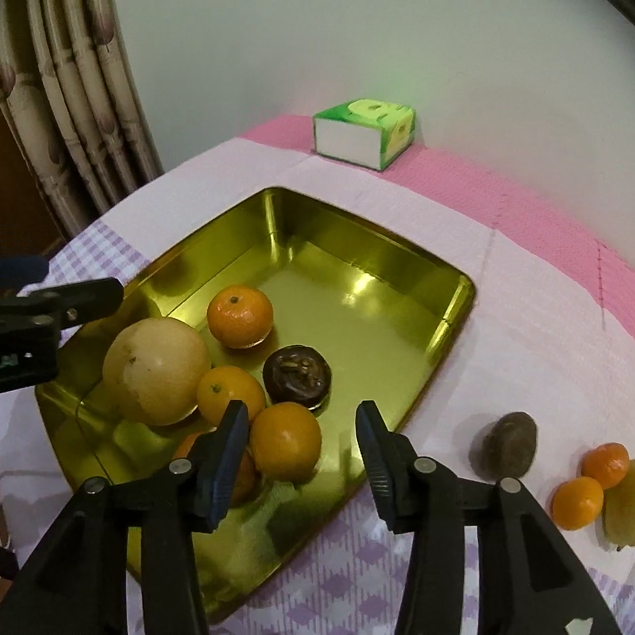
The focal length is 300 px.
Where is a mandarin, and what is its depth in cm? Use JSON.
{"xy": [241, 316], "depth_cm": 17.3}
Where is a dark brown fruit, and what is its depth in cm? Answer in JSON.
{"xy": [298, 376], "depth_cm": 15.9}
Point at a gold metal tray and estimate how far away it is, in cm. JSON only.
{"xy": [425, 274], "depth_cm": 18.0}
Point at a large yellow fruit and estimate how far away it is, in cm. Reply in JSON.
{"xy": [157, 371], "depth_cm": 14.1}
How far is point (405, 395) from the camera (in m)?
0.171
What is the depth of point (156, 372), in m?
0.141
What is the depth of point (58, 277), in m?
0.258
